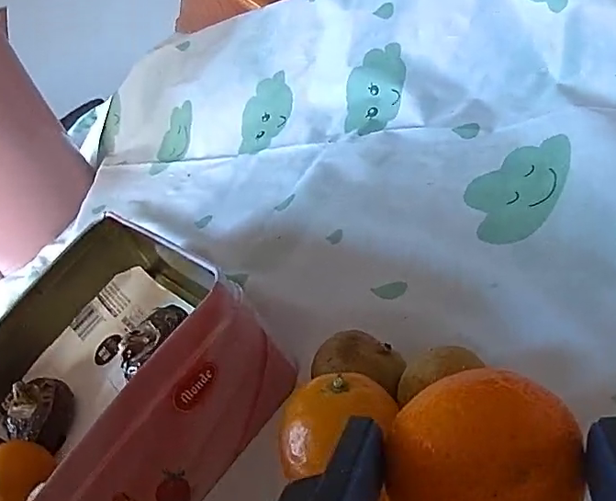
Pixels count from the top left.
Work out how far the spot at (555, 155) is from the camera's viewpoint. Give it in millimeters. ~224 millimeters
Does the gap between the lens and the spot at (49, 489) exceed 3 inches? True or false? true
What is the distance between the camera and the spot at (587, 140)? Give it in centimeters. ~21.7 centimeters
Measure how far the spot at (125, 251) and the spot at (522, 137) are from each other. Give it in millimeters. ~215 millimeters
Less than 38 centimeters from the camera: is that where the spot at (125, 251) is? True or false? true
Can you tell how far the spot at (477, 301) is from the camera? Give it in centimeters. ~18.5 centimeters
